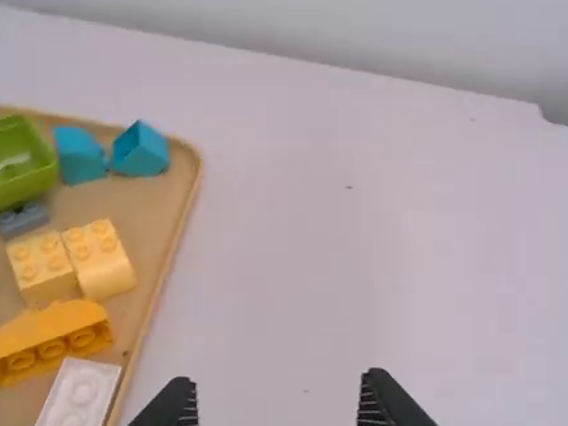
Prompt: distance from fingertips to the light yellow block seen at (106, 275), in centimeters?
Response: 24.4 cm.

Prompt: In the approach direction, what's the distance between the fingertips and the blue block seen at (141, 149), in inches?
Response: 11.4 in.

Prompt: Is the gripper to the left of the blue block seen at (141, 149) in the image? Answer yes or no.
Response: No.

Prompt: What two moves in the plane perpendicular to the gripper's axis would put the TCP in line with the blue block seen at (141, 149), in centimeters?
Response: 10.2 cm to the left and 4.9 cm down.

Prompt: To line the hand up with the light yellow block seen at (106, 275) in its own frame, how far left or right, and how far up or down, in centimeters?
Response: 10.7 cm to the left and 9.9 cm down.

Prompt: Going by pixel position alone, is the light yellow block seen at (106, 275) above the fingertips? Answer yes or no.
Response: Yes.

